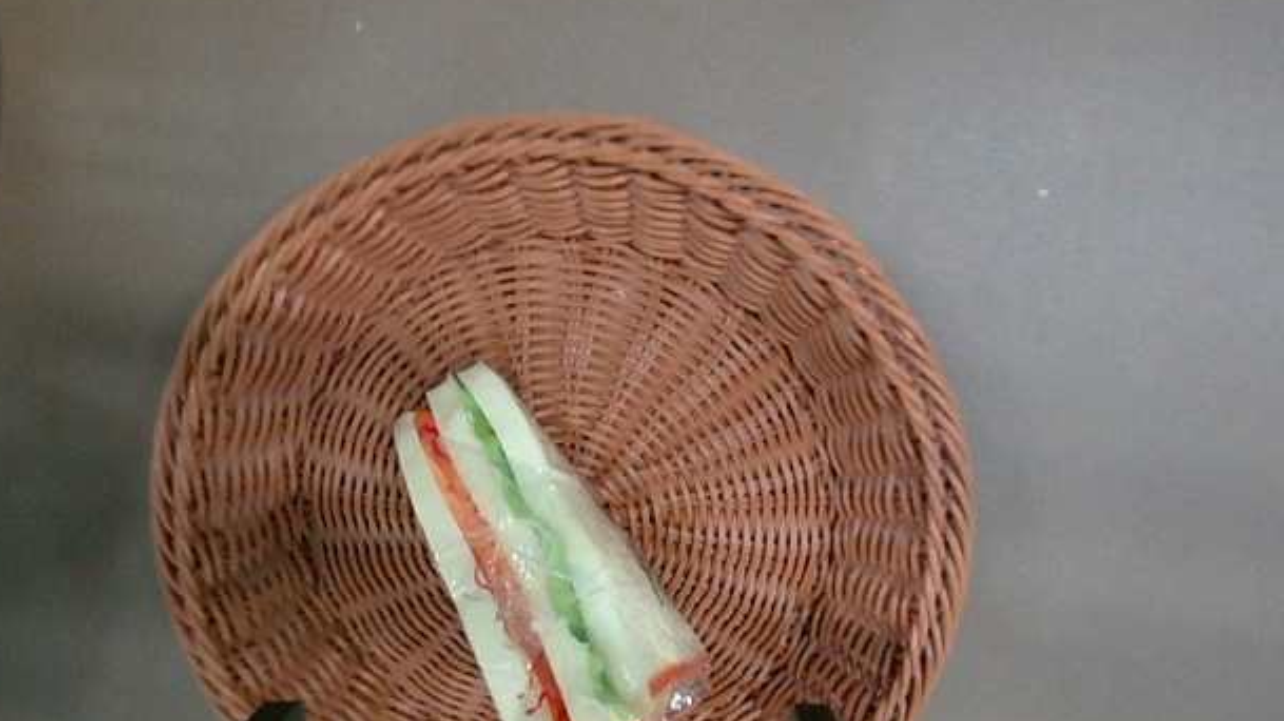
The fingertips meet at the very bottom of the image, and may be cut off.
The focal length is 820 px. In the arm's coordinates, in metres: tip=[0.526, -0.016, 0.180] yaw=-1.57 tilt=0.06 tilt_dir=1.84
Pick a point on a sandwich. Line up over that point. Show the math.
Sandwich: at (589, 654)
Going straight down, the gripper lands at: (591, 572)
Error right in the image ~ 0.001 m
Error up in the image ~ -0.020 m
Image right, in the arm's axes = (cos(yaw), sin(yaw)) = (cos(-1.57), sin(-1.57)) = (0.001, -1.000)
Image up, in the arm's axes = (-sin(yaw), cos(yaw)) = (1.000, 0.001)
Move = error right * image right + error up * image up = 0.001 * (0.001, -1.000) + (-0.020) * (1.000, 0.001) = (-0.020, -0.001) m
Goal = tip + move = (0.526, -0.016) + (-0.020, -0.001) = (0.506, -0.017) m
Length of the move = sqrt((-0.020)**2 + (-0.001)**2) = 0.02002 m
Lined up to begin with (within 0.02 m)? 0.02002 >= 0.02, so no
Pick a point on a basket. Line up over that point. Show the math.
Basket: at (701, 336)
Going straight down, the gripper lands at: (591, 572)
Error right in the image ~ 0.037 m
Error up in the image ~ 0.068 m
Image right, in the arm's axes = (cos(yaw), sin(yaw)) = (cos(-1.57), sin(-1.57)) = (0.001, -1.000)
Image up, in the arm's axes = (-sin(yaw), cos(yaw)) = (1.000, 0.001)
Move = error right * image right + error up * image up = 0.037 * (0.001, -1.000) + 0.068 * (1.000, 0.001) = (0.068, -0.037) m
Goal = tip + move = (0.526, -0.016) + (0.068, -0.037) = (0.594, -0.053) m
Length of the move = sqrt(0.068**2 + (-0.037)**2) = 0.077 m
Lined up to begin with (within 0.02 m)? 0.077 >= 0.02, so no
